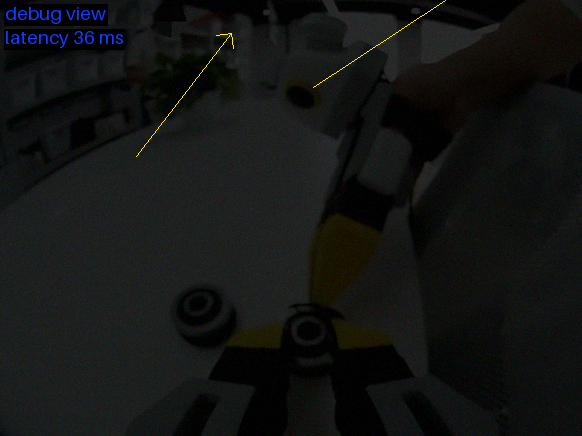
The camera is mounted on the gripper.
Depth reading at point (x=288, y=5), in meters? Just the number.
3.642
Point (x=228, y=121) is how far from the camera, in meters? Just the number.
0.824
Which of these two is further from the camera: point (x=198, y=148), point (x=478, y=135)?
point (x=198, y=148)
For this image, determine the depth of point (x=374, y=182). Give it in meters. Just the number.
0.110
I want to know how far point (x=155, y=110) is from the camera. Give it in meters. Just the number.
0.669
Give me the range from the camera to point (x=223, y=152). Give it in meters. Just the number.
0.479
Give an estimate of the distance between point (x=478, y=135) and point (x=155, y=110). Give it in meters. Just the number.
0.866
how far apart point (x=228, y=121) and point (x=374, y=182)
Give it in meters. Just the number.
0.834
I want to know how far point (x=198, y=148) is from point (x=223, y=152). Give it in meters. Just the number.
0.106
